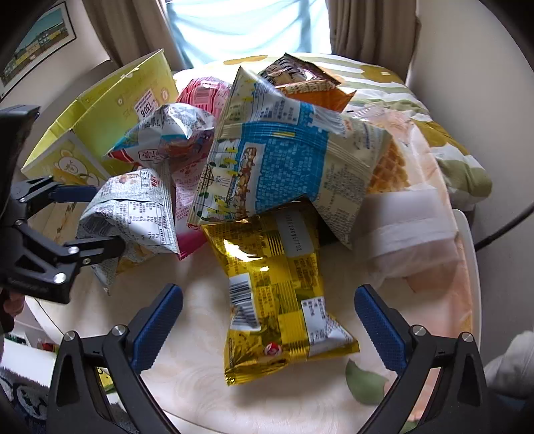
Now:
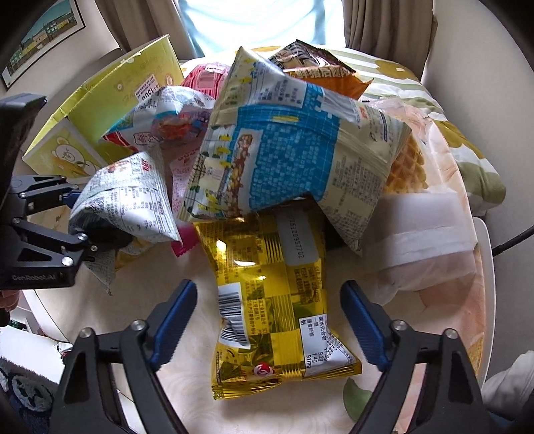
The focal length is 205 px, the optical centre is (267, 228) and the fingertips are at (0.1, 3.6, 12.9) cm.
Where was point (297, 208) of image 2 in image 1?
[294, 209]
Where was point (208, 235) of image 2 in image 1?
[217, 235]
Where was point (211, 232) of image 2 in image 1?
[219, 232]
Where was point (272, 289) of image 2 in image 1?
[276, 278]
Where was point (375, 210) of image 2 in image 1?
[361, 208]
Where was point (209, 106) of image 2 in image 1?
[208, 124]
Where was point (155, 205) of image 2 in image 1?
[159, 219]
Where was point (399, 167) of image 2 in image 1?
[382, 170]
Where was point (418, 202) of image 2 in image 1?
[400, 199]
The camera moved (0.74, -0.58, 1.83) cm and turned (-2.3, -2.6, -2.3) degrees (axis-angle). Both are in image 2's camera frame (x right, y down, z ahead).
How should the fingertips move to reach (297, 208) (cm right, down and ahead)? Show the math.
Same point in image 1: (294, 209)
Lens distortion: small
Corrected for the turn = (294, 209) rotated by (2.3, 2.6, 2.3) degrees = (305, 202)
Shift in x = 305 − 297 = 8 px, too small to triangulate
Depth by eye ≈ 11.1 cm
Right of the camera = (x − centre x) × depth ÷ focal length = (297 − 267) × 11.1 ÷ 205 = 1.6 cm
Down from the camera = (y − centre y) × depth ÷ focal length = (208 − 228) × 11.1 ÷ 205 = -1.1 cm
From the fingertips = (right, down, depth) − fingertips = (1.6, -1.1, 11.1) − (0.1, 3.6, 12.9) = (1.5, -4.7, -1.8) cm
If I closed now, would that point be between the fingertips? no
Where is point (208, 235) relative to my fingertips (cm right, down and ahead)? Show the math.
Same point in image 1: (217, 235)
Lens distortion: small
Corrected for the turn = (217, 235) rotated by (2.3, 2.6, 2.3) degrees = (227, 225)
Shift in x = 227 − 208 = 19 px
Pixels from centre = 227 − 267 = -40 px
Depth = (focal length × move right − pixels from centre × move ahead) ÷ shift = (205 × 0.74 − (-40) × 1.83) ÷ 19 = (151.7 − (-73.2)) ÷ 19 = 224.9 ÷ 19 = 11.8 cm
Right of the camera = (x − centre x) × depth ÷ focal length = (208 − 267) × 11.8 ÷ 205 = -3.4 cm
Down from the camera = (y − centre y) × depth ÷ focal length = (235 − 228) × 11.8 ÷ 205 = 0.4 cm
From the fingertips = (right, down, depth) − fingertips = (-3.4, 0.4, 11.8) − (0.1, 3.6, 12.9) = (-3.5, -3.2, -1.1) cm
If I closed now, would that point be between the fingertips? no
